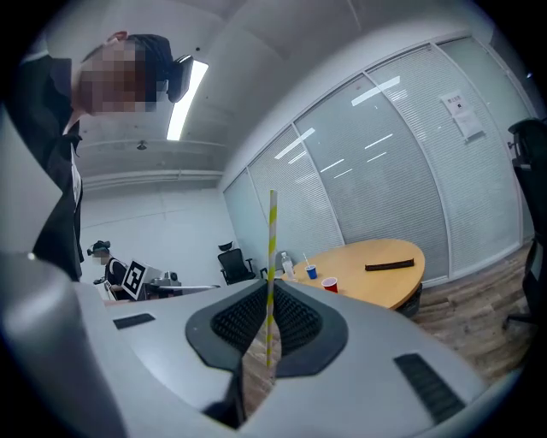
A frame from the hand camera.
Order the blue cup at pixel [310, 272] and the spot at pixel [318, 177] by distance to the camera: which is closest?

blue cup at pixel [310, 272]

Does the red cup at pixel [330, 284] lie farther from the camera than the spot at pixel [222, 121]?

No.

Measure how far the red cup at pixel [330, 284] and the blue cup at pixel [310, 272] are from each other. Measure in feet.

0.8

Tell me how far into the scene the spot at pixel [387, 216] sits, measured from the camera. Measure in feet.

3.4

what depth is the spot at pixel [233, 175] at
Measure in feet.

8.5

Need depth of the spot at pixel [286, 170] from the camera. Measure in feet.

5.8

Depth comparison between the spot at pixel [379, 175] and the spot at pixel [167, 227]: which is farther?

spot at pixel [167, 227]

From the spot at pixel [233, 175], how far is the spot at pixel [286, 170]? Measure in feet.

4.4

